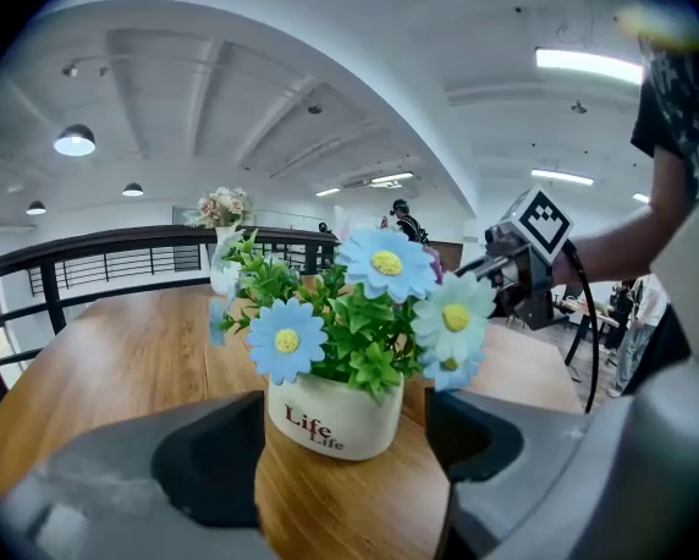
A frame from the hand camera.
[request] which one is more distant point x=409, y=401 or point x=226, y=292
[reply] point x=226, y=292
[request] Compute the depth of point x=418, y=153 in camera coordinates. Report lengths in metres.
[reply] 1.871
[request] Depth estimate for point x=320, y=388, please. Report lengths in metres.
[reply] 0.104
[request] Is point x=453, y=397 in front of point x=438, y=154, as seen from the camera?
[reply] Yes
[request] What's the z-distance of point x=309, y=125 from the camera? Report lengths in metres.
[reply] 2.964
